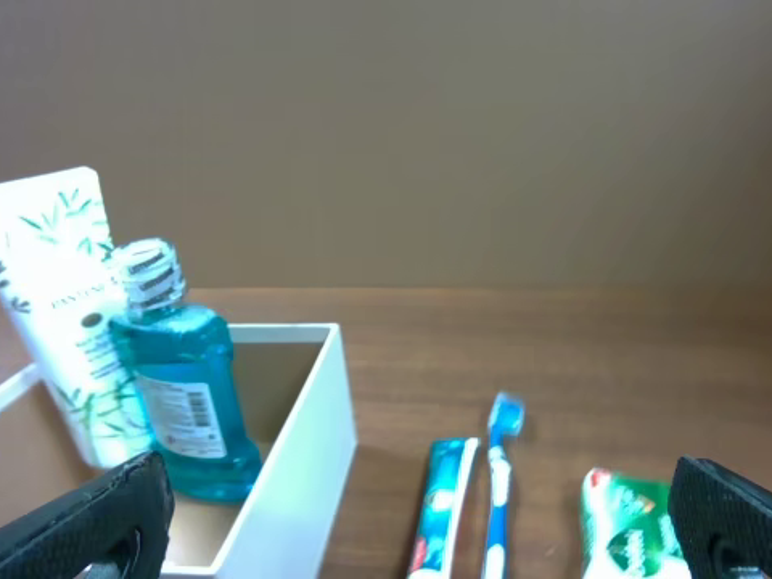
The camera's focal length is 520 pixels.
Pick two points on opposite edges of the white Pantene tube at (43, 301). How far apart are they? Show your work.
Physical size ≈ 16.5 cm
Opposite edges: (16, 181), (76, 445)
Size in pixels = √((76 − 16)² + (445 − 181)²) = 271 px
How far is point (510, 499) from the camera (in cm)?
33.6
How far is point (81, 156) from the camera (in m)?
0.617
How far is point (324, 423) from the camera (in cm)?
31.3
